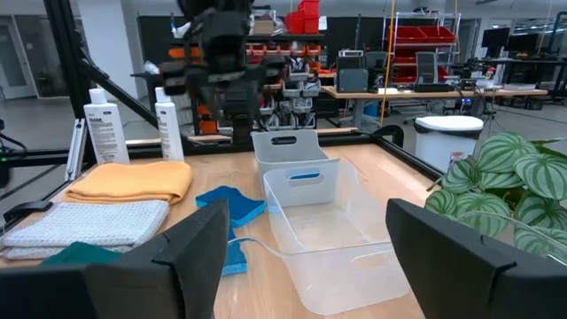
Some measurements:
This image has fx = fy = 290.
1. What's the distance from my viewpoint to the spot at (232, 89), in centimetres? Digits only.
38.5
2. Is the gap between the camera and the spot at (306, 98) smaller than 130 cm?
no
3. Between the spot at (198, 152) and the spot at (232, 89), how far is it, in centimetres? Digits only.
38.7
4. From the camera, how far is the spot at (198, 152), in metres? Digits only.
0.733
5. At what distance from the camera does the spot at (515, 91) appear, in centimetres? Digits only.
234.7
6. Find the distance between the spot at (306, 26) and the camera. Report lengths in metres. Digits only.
2.239
